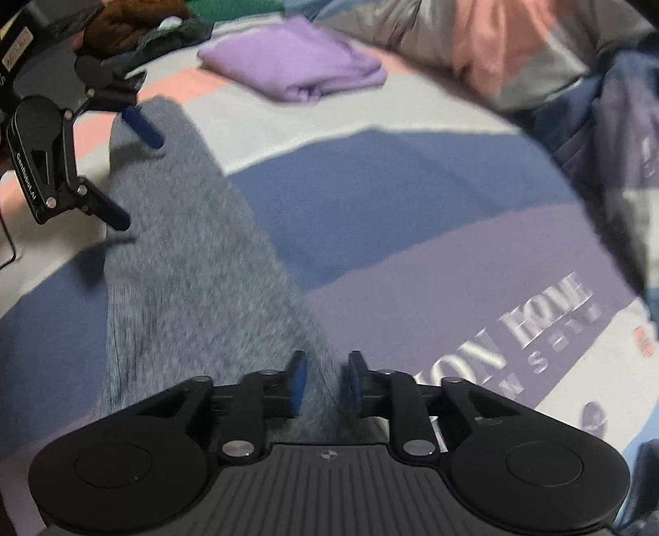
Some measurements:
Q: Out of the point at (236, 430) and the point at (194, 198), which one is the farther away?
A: point at (194, 198)
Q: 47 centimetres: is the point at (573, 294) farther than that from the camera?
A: No.
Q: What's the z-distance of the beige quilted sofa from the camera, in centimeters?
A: Can't see any beige quilted sofa.
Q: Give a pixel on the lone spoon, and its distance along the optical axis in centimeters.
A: Not visible.
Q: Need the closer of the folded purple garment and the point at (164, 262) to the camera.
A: point at (164, 262)
